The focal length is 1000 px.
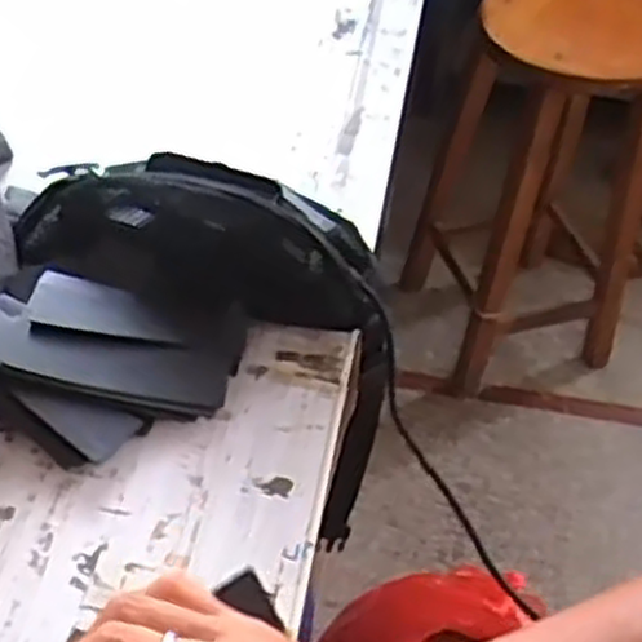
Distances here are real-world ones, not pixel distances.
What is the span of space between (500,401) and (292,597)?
1.147 meters

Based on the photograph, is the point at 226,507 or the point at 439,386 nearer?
the point at 226,507

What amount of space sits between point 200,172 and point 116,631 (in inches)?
18.27

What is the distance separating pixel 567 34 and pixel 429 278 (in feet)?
2.208

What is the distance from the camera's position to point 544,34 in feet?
4.340

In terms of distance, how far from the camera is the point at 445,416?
167.9 cm

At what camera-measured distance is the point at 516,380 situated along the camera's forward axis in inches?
69.96

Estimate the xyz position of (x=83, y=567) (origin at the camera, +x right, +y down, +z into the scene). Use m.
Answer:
(-0.146, 0.152, 0.613)

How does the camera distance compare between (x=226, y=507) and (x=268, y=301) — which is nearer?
(x=226, y=507)

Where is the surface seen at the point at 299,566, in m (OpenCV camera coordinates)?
(-0.014, 0.153, 0.621)

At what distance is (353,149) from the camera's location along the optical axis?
3.003 ft

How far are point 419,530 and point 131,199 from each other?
3.100 feet

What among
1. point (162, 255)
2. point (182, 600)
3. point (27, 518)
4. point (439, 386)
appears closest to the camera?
point (182, 600)

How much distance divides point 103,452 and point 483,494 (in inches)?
41.26

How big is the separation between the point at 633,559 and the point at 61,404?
1.187 meters

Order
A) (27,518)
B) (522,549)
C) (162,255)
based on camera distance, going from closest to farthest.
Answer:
(27,518) → (162,255) → (522,549)

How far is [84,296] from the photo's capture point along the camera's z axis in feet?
2.315

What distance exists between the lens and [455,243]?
1.757 meters

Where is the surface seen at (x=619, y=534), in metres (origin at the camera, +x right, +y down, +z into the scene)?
(0.482, 0.344, 1.603)

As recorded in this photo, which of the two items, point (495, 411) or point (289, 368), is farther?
point (495, 411)

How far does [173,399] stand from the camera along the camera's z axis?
0.678 m

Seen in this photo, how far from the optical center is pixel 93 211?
0.750 metres

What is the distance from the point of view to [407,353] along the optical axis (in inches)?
69.43
